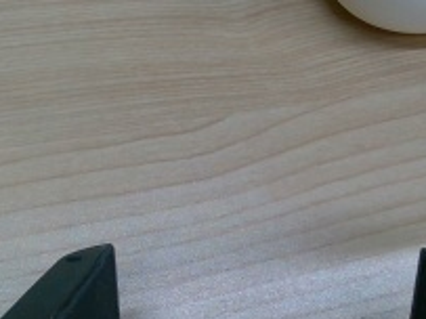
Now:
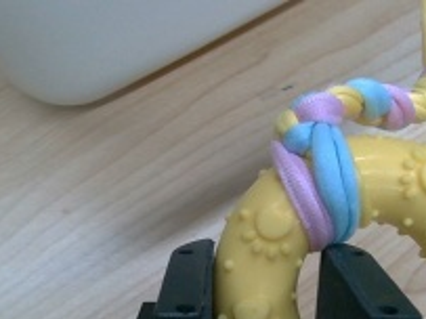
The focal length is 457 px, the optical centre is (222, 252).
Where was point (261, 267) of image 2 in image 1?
moved
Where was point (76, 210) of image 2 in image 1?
[374, 151]
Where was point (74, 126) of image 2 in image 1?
[381, 60]
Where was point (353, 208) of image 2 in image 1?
moved
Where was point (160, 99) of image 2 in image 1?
out of view
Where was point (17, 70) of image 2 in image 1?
out of view
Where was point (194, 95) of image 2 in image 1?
out of view
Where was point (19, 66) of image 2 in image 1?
out of view
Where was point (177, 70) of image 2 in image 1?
out of view
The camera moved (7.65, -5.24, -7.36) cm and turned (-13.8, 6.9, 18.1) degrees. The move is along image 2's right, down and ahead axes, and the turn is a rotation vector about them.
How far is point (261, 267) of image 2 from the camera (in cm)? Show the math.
Match in image 1: it moved, so can't triangulate
Estimated depth: about 8.2 cm
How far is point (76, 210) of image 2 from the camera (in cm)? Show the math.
Match in image 1: (374, 151)
Lens distortion: small
Corrected for the turn = (374, 151) rotated by (13.8, -6.9, -18.1) degrees = (268, -5)
Shift in y = -5 - 210 = -215 px
Pixels from centre = -5 - 252 = -257 px
Depth = (focal length * move down - pixels from centre * move ahead) / shift = (457 * (-5.24) - (-257) * (-7.36)) / (-215) = (-2394.68 - 1891.52) / (-215) = -4286.2 / (-215) = 19.9 cm
